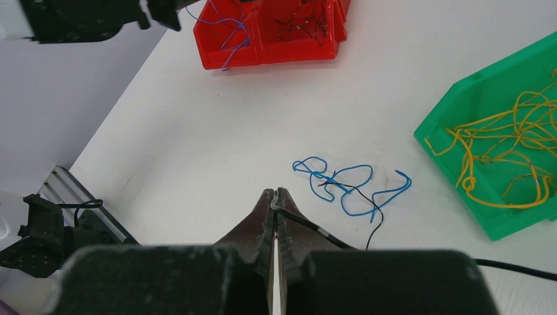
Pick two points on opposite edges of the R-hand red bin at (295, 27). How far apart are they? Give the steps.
Physical size ≈ 24.9 cm
Opposite edges: (194, 34), (346, 34)
Apparent size = 346 - 194 = 152 px
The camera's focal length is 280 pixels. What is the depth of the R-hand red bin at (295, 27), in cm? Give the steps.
Depth = focal length · physical size / apparent size = 280 · 24.9 / 152 = 45.9 cm
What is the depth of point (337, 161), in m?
0.348
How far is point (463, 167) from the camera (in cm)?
24.0
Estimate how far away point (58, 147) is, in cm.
64.3
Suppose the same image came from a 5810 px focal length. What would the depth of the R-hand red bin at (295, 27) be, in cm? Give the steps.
Depth = focal length · physical size / apparent size = 5810 · 24.9 / 152 = 951.8 cm
